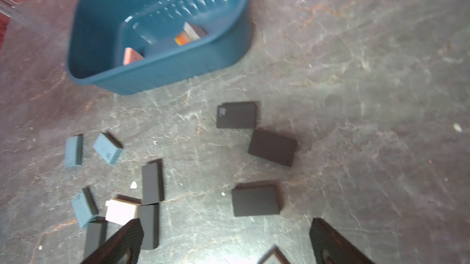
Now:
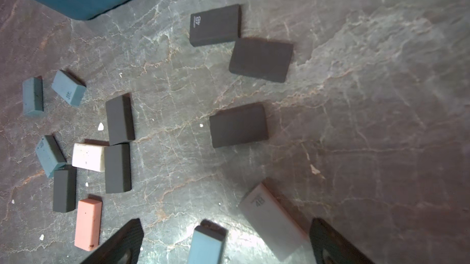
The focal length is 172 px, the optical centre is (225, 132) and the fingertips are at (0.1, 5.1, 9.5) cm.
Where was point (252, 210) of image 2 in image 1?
out of view
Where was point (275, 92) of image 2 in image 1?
[284, 173]
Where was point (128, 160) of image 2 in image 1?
[157, 219]
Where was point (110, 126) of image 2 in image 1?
[144, 188]
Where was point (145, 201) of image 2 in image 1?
[171, 258]
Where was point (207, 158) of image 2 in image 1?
[228, 223]
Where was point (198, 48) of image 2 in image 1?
[222, 130]
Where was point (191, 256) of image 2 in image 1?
out of view
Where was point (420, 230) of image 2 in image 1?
out of view
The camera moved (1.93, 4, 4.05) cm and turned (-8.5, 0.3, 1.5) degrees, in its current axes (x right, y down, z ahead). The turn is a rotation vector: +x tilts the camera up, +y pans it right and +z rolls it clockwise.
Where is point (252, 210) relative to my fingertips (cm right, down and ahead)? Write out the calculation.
In image 1: out of view, so can't triangulate
Estimated depth ≈ 12.5 cm
Right of the camera ≈ 1.9 cm
Down from the camera ≈ 5.2 cm
From the fingertips = (right, down, depth) - fingertips = (1.9, 5.2, 12.5) - (0.1, 5.1, 9.5) = (1.8, 0.1, 3.0) cm
Between the fingers? no
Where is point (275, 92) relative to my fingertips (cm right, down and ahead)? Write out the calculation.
In image 1: (284, 173)
Lens distortion: small, but non-square pixels can throw off triangulation
Estimated depth ≈ 13.4 cm
Right of the camera ≈ 3.9 cm
Down from the camera ≈ -2.9 cm
From the fingertips = (right, down, depth) - fingertips = (3.9, -2.9, 13.4) - (0.1, 5.1, 9.5) = (3.8, -8.0, 3.9) cm
Between the fingers? no
